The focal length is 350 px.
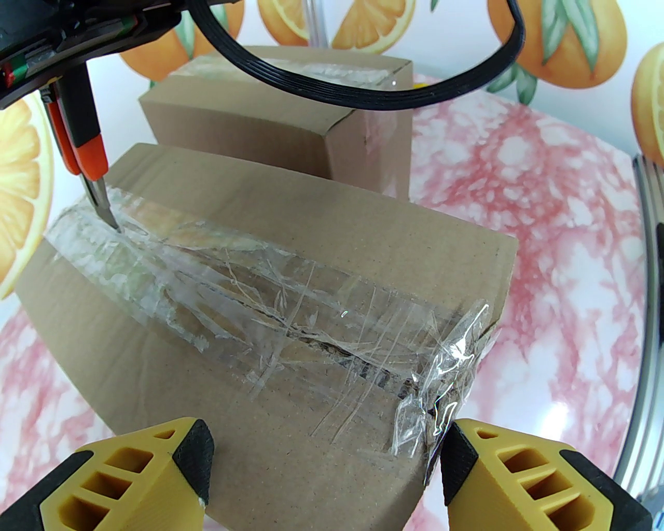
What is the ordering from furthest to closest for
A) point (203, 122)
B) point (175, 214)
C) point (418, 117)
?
point (418, 117) > point (203, 122) > point (175, 214)

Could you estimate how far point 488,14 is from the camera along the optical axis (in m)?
0.43

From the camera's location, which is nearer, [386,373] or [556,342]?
[386,373]

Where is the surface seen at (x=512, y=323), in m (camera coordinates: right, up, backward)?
(0.165, -0.049, -0.270)

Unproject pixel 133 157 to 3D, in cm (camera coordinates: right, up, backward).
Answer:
(-12.9, 7.5, -20.2)

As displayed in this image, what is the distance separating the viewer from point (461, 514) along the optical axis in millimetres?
68

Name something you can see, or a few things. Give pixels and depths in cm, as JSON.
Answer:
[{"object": "pink marble bench", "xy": [544, 207], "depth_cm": 34.5}]

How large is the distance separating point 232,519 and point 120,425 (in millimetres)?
56

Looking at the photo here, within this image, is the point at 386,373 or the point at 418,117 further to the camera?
the point at 418,117

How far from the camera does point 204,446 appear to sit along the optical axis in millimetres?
85

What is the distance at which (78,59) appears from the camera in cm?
6.0

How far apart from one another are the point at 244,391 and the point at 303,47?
30.1cm

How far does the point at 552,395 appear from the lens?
225mm

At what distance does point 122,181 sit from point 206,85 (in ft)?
0.40

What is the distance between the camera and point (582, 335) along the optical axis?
249 mm

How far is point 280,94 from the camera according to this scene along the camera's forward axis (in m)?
0.21

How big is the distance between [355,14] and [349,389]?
2.491 feet

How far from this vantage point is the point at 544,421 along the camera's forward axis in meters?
0.21
